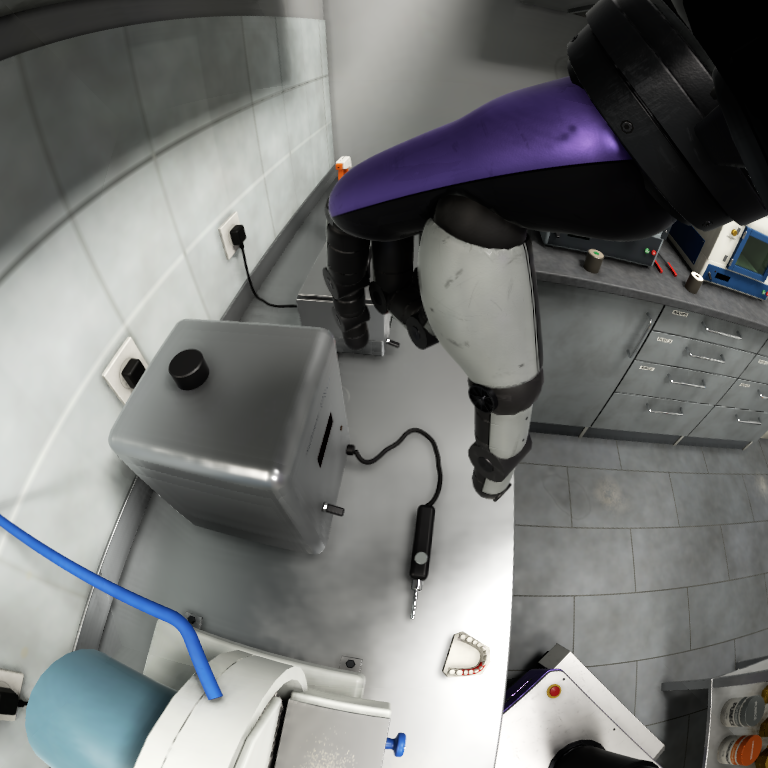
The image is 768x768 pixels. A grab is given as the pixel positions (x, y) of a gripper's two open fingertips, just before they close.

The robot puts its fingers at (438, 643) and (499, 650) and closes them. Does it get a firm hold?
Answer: Yes

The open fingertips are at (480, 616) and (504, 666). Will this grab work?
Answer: No

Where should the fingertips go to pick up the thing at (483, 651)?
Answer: [[442, 643], [496, 662]]

